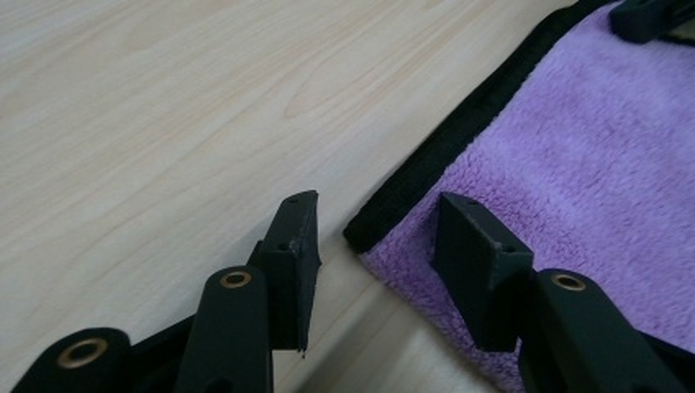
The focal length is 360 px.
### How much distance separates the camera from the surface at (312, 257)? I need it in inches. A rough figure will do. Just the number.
3

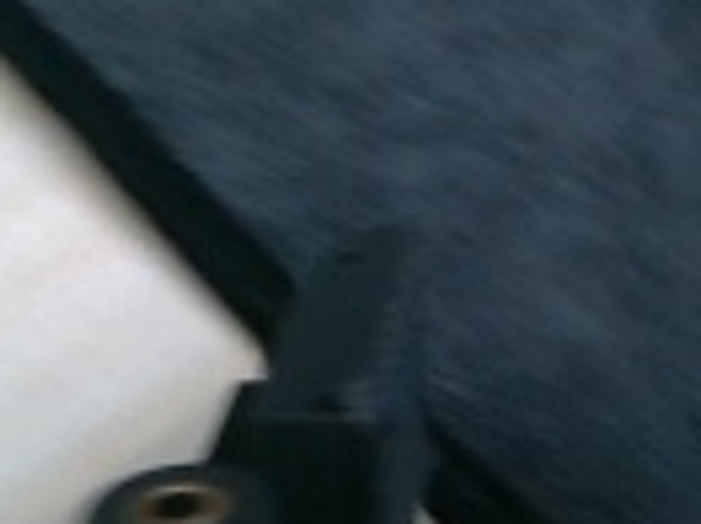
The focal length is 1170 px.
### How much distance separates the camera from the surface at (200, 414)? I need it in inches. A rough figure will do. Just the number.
6

